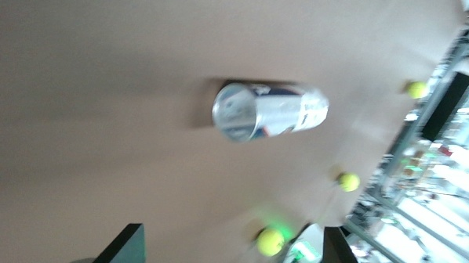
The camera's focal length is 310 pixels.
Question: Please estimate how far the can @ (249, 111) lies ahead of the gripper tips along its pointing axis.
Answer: That'd be 8.9 in.

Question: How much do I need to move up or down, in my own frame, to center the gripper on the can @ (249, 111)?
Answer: Estimate: 2.5 in up.

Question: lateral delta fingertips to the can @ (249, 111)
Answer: From here, 0.2 in to the right.

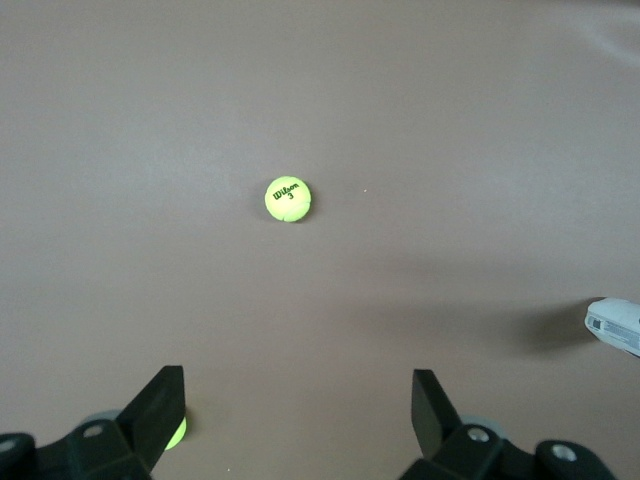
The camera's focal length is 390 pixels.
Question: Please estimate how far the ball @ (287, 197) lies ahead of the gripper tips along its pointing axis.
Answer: That'd be 16.2 in.

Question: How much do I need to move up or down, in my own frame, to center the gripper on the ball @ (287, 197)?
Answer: Estimate: 3.7 in up.

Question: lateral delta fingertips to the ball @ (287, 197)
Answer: From here, 1.7 in to the left.

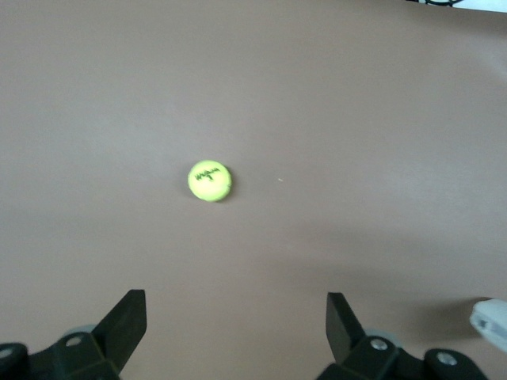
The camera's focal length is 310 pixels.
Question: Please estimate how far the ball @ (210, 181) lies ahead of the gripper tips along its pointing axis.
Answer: That'd be 13.4 in.

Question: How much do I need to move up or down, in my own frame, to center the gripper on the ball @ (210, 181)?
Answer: Estimate: 2.0 in up.

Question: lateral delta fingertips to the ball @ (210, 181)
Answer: From here, 2.5 in to the left.

